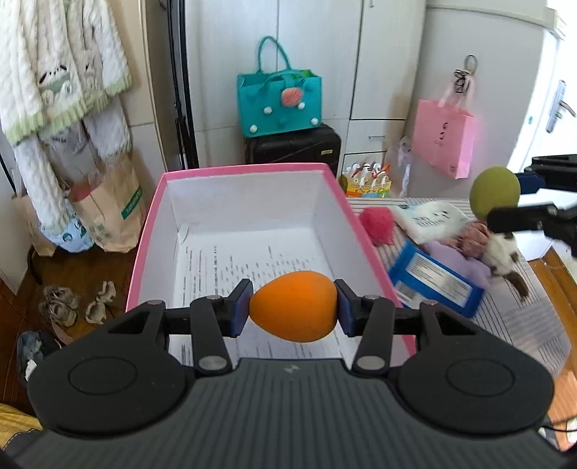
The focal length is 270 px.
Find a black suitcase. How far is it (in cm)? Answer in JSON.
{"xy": [294, 148], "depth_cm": 92.2}
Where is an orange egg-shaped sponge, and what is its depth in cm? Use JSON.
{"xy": [294, 311], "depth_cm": 12.6}
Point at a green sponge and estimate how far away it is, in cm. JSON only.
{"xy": [494, 192], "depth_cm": 14.6}
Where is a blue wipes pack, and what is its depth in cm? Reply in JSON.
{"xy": [435, 284], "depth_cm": 29.3}
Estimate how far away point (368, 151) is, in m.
1.306
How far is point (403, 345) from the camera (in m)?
0.173
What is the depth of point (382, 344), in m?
0.069
